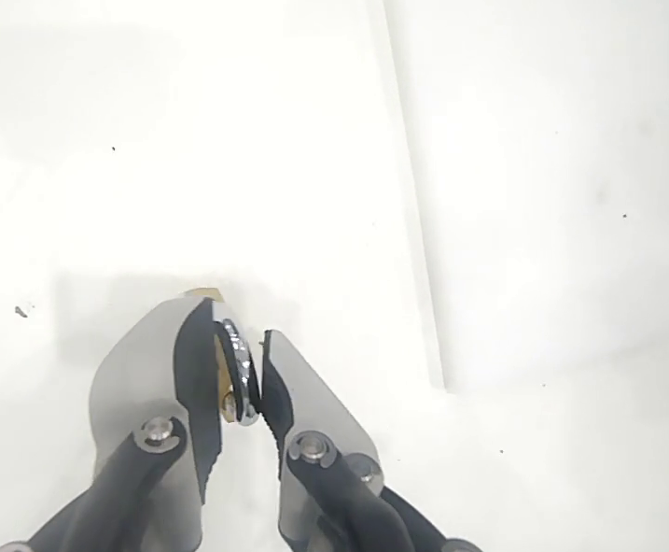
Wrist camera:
Q: Pixel (x=517, y=404) or the lock at (x=239, y=365), which one's closer?
[a] the lock at (x=239, y=365)
[b] pixel (x=517, y=404)
A: a
Q: Next, the distance between the lock at (x=239, y=365) and pixel (x=651, y=310).
[a] 8.8 inches
[b] 4.2 inches
A: a
Q: Based on this photo, what's the distance between pixel (x=153, y=172) and pixel (x=432, y=88)?
[a] 9.4 inches
[b] 4.8 inches
A: b
Q: What is the distance between pixel (x=582, y=145) and pixel (x=145, y=207), measured point to point?
[a] 7.8 inches
[b] 17.0 inches
A: a
